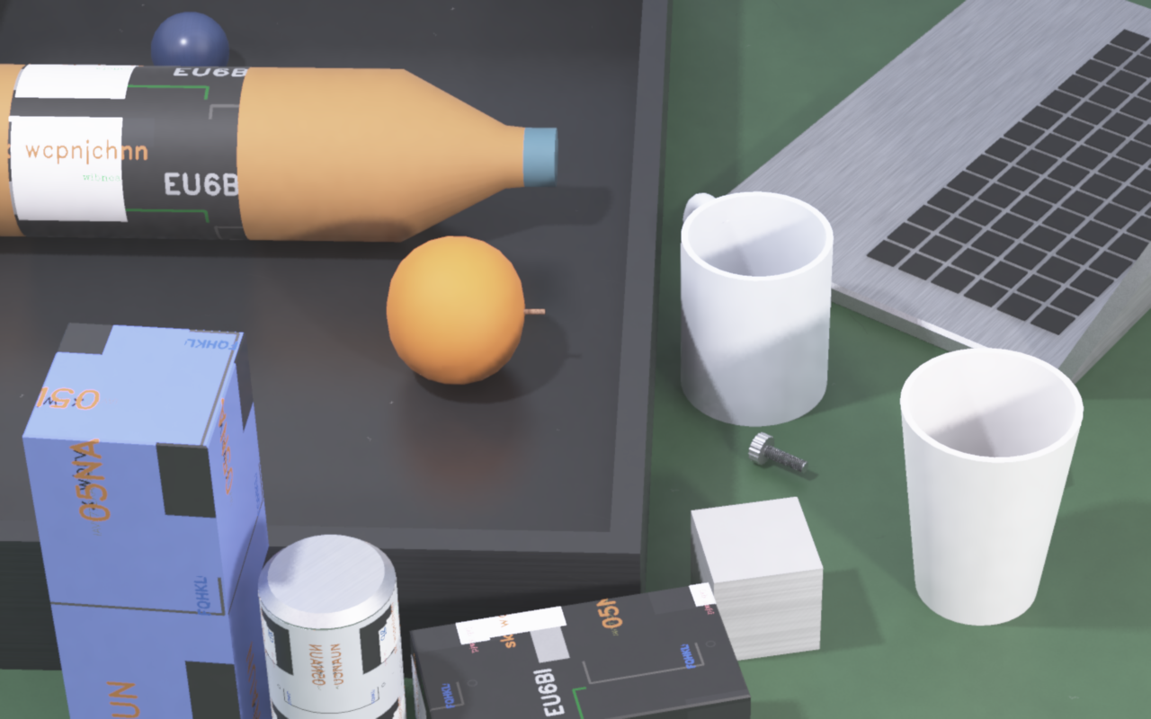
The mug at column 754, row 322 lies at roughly 5 feet from the camera.
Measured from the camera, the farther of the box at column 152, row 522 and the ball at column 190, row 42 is the ball.
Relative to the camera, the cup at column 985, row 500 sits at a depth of 4 feet.
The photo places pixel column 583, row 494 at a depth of 5 feet.
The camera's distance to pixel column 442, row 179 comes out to 5 feet.
